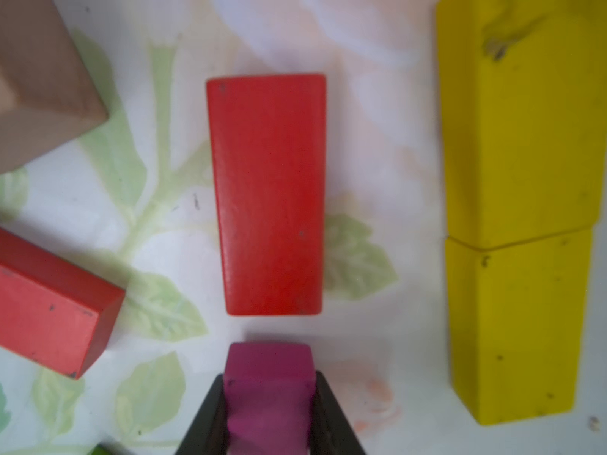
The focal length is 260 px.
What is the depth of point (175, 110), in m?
0.078
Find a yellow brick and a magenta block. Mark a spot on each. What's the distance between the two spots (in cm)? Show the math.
Yellow brick: pixel (518, 286), depth ≈ 7.2 cm
Magenta block: pixel (271, 370), depth ≈ 8.2 cm
Difference across the image ≈ 7.5 cm
Depth difference = 8.2 − 7.2 = 1.0 cm
Total distance = √(difference across the image² + depth difference²) = √(7.5² + 1.0²) = 7.6 cm
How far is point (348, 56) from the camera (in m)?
0.071
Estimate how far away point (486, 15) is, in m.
0.055
